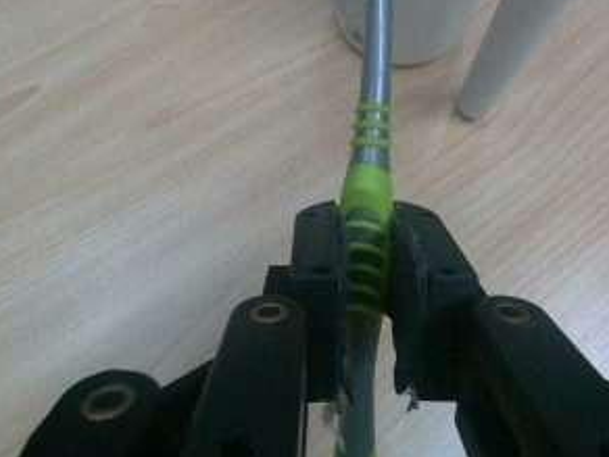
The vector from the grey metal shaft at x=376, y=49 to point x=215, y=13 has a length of 0.165 m.
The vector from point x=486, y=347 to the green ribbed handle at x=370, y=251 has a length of 0.037 m.
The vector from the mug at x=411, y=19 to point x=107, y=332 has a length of 0.189 m.
